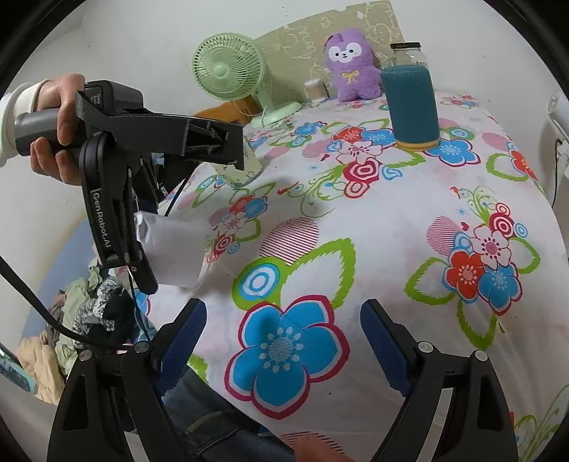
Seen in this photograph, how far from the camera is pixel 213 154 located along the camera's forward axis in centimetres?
11.1

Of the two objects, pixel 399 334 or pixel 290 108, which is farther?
pixel 290 108

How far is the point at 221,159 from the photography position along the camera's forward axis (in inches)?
4.49

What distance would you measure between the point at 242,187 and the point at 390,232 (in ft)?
0.778

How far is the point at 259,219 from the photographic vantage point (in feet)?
0.822

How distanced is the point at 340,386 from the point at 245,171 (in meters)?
0.297

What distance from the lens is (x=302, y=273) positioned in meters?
0.174

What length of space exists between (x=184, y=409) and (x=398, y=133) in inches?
21.05

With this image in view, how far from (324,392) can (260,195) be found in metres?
0.244

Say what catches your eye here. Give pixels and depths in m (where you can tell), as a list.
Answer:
- teal cylinder (412, 107): 0.181 m
- green fan (231, 71): 0.424 m
- purple plush toy (351, 68): 0.388 m
- glass jar (407, 53)
- patterned cup (244, 174)

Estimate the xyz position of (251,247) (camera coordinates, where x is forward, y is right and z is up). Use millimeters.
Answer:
(221, -32, -5)

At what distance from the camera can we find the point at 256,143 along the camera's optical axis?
468 millimetres

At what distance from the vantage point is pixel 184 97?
778mm

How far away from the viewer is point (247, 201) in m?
0.292

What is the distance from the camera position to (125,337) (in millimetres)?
663

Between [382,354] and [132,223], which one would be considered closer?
[382,354]

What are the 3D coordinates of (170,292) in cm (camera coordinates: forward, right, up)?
(22.7, -13.1, -5.8)

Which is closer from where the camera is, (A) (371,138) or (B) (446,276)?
(B) (446,276)
